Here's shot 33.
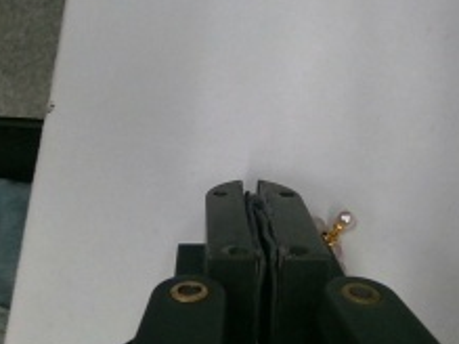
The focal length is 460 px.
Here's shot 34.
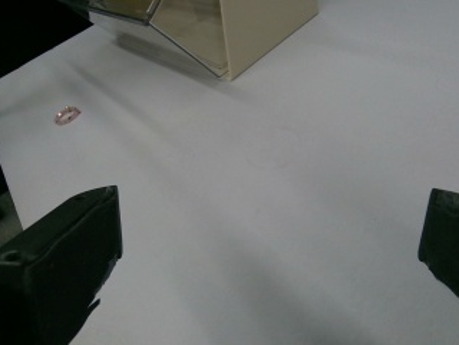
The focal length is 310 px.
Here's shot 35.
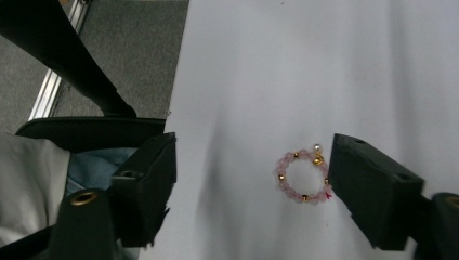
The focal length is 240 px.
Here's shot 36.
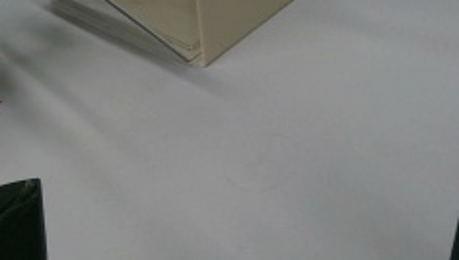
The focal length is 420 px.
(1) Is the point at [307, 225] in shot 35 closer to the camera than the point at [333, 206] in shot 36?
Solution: Yep
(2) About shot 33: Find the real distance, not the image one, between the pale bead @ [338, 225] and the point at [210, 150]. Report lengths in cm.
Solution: About 3.6 cm
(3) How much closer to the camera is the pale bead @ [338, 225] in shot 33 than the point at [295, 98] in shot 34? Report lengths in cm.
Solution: 13.0 cm
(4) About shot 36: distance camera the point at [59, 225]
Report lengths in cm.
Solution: About 21.7 cm
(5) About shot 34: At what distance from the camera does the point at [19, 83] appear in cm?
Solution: About 44.8 cm
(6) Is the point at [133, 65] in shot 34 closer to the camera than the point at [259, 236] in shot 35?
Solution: Nope
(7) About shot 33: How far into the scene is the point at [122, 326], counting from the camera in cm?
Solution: About 10.7 cm
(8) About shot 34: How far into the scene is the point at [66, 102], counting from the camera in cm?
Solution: About 36.0 cm
